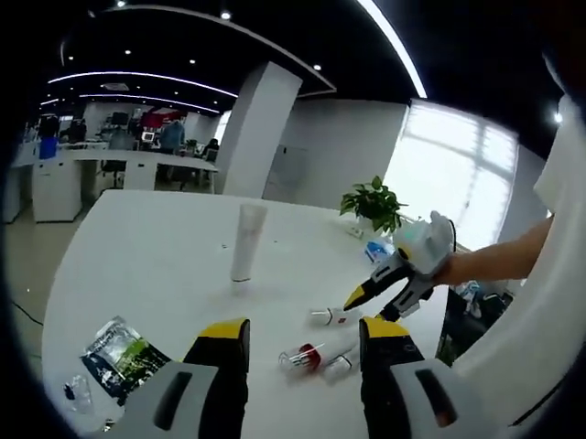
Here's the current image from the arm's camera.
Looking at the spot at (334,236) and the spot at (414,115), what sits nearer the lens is the spot at (334,236).
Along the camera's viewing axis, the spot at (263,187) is 2.99 m out.
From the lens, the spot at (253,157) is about 2.63 m away.
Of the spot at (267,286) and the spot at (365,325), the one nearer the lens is the spot at (365,325).
